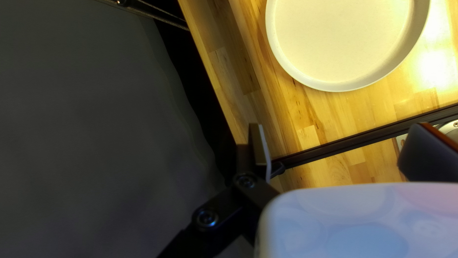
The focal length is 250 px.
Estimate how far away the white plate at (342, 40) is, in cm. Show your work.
Actual size ≈ 22.5 cm
Edge pixels: (270, 45), (413, 45)
Apparent size = 413 − 270 = 143 px
Depth = focal length × actual size / apparent size = 250 × 22.5 / 143 = 39.3 cm
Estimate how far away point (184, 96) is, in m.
0.626
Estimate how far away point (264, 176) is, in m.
0.110
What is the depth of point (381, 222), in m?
0.068
